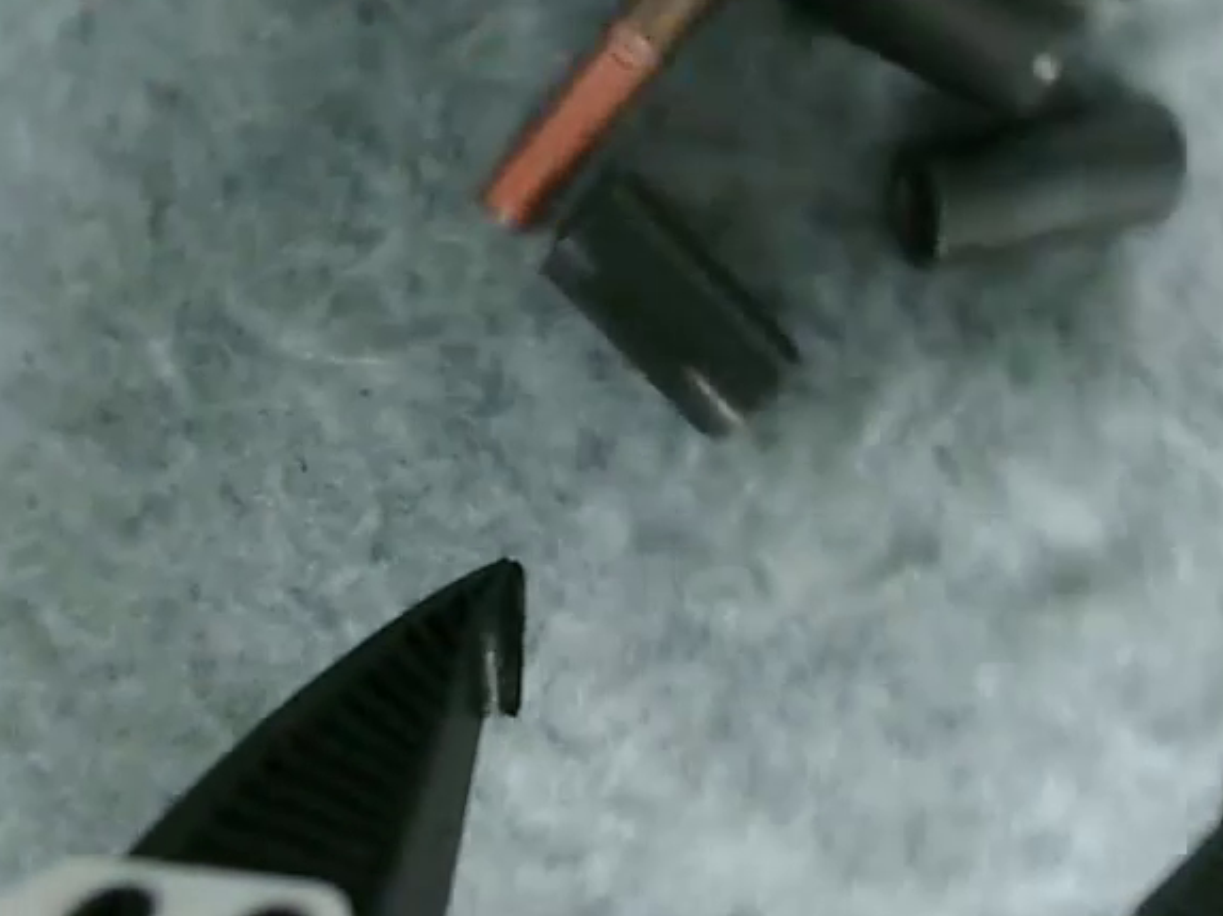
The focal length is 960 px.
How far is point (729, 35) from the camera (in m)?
0.133
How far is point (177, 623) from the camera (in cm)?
14.0
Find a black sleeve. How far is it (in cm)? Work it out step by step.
Location: (670, 305)
Edge pixels: (574, 207), (765, 401)
Span in pixels = sqrt((765 - 574)^2 + (401 - 207)^2) = 272 px
Real span ≈ 3.6 cm
Distance = focal length * real span / span in pixels = 960 * 3.6 / 272 = 12.7 cm
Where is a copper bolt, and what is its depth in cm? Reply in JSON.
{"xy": [627, 50], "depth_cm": 12.4}
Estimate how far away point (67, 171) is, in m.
0.132
